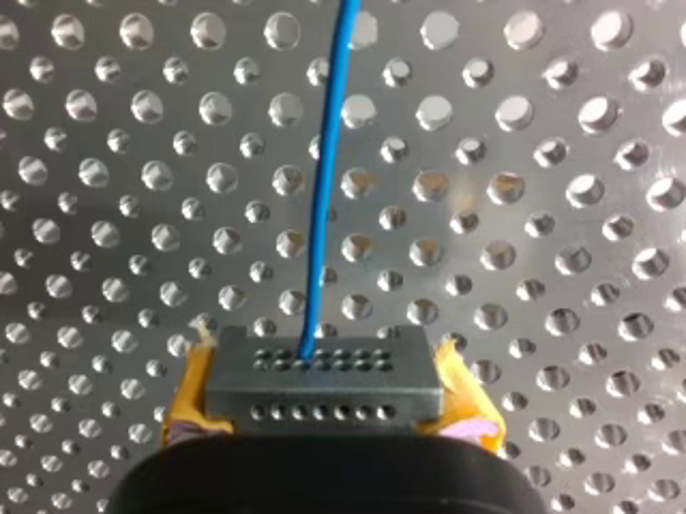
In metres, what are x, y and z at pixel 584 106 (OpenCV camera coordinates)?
(0.060, -0.038, 0.167)

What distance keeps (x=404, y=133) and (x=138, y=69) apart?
0.075m

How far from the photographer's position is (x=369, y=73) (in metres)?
0.170

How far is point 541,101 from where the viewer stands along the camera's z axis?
0.550 feet

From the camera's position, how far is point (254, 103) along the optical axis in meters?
0.177

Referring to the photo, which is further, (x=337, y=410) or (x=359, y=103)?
(x=359, y=103)

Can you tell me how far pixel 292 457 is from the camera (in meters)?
0.071

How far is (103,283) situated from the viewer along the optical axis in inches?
8.23

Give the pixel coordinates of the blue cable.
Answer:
[326,183]

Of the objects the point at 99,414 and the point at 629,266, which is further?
the point at 99,414

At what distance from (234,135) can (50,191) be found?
0.209ft

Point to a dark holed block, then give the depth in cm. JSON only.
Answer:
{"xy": [326, 384], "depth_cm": 10.3}

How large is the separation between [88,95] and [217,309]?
75mm

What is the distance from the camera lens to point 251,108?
7.01 inches

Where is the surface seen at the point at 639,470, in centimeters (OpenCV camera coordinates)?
(9.6, 6.9, 21.2)

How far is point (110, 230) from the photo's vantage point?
200mm

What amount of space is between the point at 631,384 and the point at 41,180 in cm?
19.1

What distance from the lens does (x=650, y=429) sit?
0.204m

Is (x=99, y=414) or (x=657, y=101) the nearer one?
(x=657, y=101)
